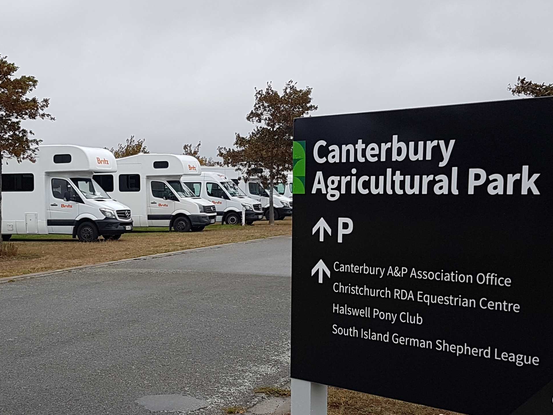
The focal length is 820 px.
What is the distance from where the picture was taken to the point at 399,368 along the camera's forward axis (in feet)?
9.67

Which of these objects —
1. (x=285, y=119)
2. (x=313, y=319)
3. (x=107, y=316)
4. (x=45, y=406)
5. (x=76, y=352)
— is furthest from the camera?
(x=285, y=119)

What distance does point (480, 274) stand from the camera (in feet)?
9.19

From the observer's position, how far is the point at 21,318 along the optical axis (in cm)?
1002

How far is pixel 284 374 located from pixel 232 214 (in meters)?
29.7

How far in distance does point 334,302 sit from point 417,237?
16.3 inches

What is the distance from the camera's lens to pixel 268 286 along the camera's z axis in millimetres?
13610

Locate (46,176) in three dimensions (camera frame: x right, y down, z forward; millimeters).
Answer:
(-6991, -964, 24362)

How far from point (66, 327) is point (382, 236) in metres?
7.13

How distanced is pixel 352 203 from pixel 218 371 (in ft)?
15.4

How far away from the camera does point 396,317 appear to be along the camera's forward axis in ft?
9.71

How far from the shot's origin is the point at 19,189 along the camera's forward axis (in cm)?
2451

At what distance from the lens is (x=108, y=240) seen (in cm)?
2498

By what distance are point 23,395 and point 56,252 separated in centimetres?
1431

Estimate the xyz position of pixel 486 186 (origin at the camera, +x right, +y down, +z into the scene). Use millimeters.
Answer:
(679, -65, 2816)

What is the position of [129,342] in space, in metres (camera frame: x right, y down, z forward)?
(-1.56, 1.44, 8.56)

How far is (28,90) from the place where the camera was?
19141 millimetres

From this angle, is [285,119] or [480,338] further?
[285,119]

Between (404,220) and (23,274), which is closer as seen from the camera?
(404,220)

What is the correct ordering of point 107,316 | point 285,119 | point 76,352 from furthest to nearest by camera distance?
point 285,119
point 107,316
point 76,352

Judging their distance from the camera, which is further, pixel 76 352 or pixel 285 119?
pixel 285 119

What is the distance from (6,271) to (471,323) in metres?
14.1

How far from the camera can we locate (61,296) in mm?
11973
